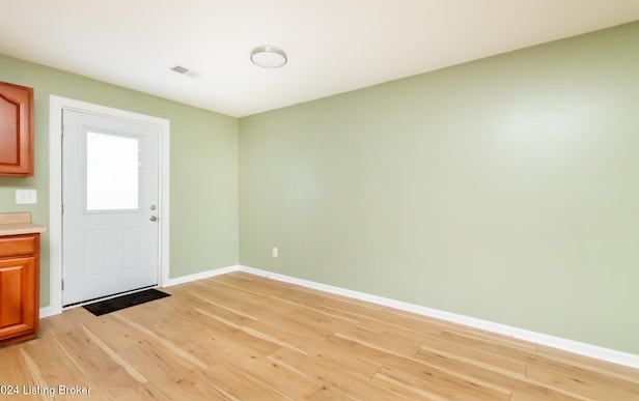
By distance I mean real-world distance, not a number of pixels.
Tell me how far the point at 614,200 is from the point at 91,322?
455 cm

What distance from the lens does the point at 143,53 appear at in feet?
8.46

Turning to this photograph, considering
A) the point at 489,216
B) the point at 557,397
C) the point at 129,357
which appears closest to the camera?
the point at 557,397

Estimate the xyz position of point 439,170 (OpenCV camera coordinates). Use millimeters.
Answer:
(1203, -303, 2922)

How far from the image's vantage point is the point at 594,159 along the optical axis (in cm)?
226

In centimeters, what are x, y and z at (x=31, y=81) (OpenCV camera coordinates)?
(-276, -115, 273)

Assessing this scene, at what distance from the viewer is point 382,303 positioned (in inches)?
129

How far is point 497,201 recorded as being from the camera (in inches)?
104

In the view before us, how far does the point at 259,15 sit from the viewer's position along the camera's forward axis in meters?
2.05

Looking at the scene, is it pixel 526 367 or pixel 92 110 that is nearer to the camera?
pixel 526 367

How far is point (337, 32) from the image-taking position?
7.49ft

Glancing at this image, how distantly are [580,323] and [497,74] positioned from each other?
2190 mm

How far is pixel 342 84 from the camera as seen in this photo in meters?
3.34

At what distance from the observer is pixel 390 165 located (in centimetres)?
322

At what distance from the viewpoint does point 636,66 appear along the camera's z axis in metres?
2.14

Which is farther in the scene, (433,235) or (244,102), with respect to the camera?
(244,102)

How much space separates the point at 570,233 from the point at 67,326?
14.5ft

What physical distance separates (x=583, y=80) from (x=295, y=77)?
2.51m

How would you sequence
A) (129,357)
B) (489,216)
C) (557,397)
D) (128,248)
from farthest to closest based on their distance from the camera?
(128,248)
(489,216)
(129,357)
(557,397)

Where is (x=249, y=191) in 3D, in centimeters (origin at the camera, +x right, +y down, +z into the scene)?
(-112, -15, 461)

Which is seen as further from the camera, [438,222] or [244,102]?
[244,102]

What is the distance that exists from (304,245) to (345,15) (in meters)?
2.72

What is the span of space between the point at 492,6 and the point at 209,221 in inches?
158
